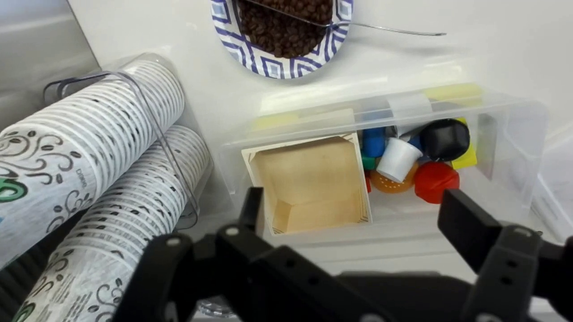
In camera coordinates, the container at (x=506, y=119) has a depth of 0.365 m.
In camera coordinates, the small white cup at (x=403, y=153) has a depth of 0.413 m.
From the image, the width of the small white cup at (x=403, y=153) is estimated at 0.038 m.
Straight-line distance, the container at (x=506, y=119) to the small white cup at (x=403, y=153): 0.115 m.
